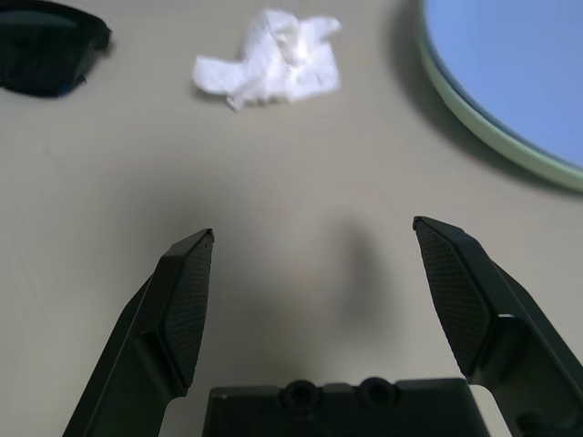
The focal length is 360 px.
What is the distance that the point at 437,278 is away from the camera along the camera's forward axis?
0.343ft

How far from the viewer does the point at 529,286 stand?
0.564 ft

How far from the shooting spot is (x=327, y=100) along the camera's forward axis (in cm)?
21.4

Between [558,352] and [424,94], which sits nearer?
[558,352]

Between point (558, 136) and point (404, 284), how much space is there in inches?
4.87

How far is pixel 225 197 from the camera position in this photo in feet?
0.601

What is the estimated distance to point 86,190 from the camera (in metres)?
0.180

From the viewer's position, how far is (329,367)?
152mm

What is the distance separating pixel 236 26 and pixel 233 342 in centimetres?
19.9

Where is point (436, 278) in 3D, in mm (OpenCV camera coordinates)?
(44, 18, 105)

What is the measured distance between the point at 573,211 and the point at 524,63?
9.8cm

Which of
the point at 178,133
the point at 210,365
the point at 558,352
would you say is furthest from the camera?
the point at 178,133

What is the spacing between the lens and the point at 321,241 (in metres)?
0.176

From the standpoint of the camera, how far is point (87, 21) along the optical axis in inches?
8.29

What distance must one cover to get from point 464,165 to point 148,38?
8.19 inches

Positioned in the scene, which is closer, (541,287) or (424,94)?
(541,287)

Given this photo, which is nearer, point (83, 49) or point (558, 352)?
point (558, 352)

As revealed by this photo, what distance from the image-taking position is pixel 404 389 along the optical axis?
6.0 centimetres

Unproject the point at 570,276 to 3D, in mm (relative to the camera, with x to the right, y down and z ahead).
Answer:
(140, 29, 175)

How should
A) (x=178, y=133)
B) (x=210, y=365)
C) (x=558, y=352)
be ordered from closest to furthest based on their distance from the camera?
(x=558, y=352), (x=210, y=365), (x=178, y=133)

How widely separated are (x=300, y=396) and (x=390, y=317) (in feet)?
0.363

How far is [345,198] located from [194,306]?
0.350 feet

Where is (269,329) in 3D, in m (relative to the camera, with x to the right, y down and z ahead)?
(-0.008, 0.049, 0.157)
